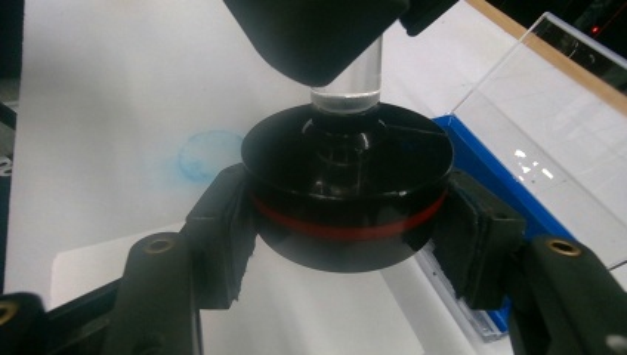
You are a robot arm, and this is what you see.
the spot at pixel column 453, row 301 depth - 16.7 centimetres.
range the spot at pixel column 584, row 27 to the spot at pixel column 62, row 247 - 199.2 centimetres.
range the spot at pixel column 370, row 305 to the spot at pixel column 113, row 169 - 16.0 centimetres.
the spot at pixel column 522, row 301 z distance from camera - 6.8 centimetres.
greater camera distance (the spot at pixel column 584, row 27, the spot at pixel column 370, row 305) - The spot at pixel column 584, row 27.
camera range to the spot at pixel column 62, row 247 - 15.2 centimetres.
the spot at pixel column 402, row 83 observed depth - 28.9 centimetres.
